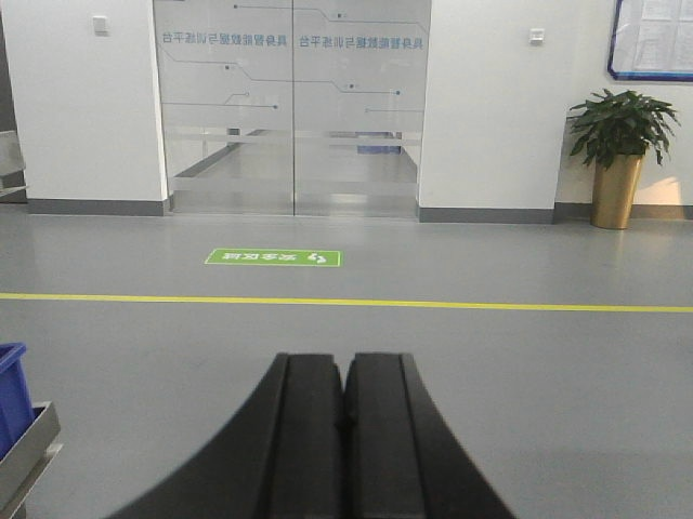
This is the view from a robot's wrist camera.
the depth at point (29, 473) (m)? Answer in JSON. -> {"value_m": 0.846}
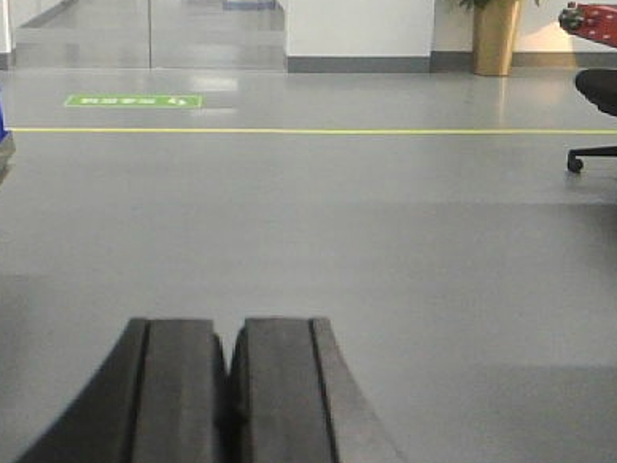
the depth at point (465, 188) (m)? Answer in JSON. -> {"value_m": 3.077}
